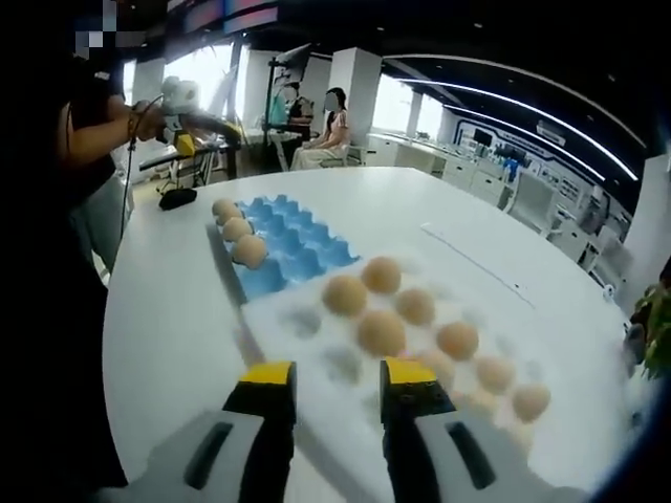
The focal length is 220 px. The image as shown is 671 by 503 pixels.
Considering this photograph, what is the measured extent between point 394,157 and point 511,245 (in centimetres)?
278.4

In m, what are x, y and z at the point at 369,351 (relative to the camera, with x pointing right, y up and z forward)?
(0.025, -0.074, 0.163)

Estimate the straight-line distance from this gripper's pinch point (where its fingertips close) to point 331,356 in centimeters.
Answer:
4.0

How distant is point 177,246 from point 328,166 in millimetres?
2001

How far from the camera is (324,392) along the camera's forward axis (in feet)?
0.44

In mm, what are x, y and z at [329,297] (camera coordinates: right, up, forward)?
(-8, -35, 198)

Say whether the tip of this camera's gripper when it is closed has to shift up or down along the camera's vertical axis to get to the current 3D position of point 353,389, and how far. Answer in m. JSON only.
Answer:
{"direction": "down", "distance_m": 0.038}

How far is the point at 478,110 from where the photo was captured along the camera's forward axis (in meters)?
4.77

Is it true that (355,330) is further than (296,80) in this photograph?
No

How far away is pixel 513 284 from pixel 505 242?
8.47 inches

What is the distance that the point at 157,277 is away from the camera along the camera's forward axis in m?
0.22

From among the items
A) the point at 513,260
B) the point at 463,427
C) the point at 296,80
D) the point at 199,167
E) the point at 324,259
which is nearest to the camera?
the point at 463,427

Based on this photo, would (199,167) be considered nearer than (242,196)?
No

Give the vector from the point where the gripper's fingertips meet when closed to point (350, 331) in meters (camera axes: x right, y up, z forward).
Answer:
(-0.001, -0.006, 0.051)

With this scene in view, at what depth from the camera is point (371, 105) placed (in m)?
3.83

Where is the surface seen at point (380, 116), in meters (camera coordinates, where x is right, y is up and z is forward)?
(1.092, 3.716, 4.844)

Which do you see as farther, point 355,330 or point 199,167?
point 199,167

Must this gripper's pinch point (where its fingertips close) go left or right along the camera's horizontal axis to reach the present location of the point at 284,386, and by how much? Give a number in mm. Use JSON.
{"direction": "left", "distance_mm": 33}

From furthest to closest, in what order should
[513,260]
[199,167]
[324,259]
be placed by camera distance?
[199,167], [513,260], [324,259]

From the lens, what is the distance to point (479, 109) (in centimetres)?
471.9

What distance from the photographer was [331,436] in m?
0.11

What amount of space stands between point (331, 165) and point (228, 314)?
211.3 cm

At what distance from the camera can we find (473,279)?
0.31 metres

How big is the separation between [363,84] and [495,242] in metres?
4.51

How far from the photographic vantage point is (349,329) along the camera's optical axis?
179mm

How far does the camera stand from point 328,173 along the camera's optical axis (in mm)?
692

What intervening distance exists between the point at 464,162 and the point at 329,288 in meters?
2.71
